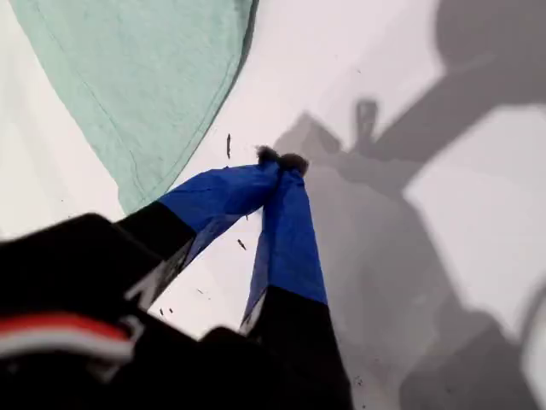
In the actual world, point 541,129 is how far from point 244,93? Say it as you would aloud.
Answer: Four inches
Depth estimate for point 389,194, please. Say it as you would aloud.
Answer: Six inches
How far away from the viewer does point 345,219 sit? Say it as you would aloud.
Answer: Six inches
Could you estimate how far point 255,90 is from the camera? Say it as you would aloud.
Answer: Seven inches
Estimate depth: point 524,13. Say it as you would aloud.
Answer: Four inches
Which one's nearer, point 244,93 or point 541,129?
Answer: Point 541,129
